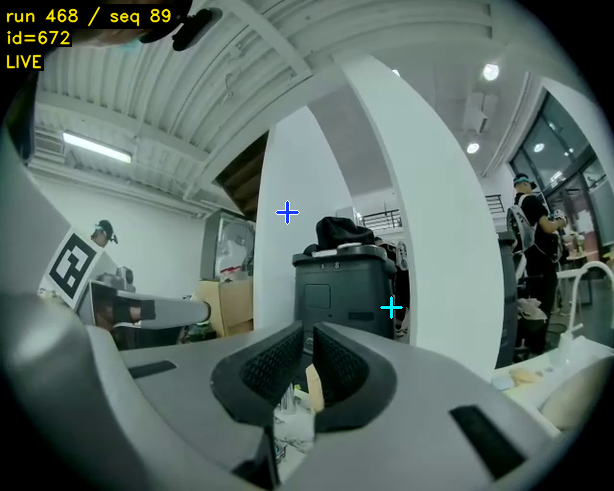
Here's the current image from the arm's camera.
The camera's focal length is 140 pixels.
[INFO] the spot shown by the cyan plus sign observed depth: 61.6cm
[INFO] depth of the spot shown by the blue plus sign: 112.2cm
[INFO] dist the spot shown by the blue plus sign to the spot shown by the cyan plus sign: 95.2cm
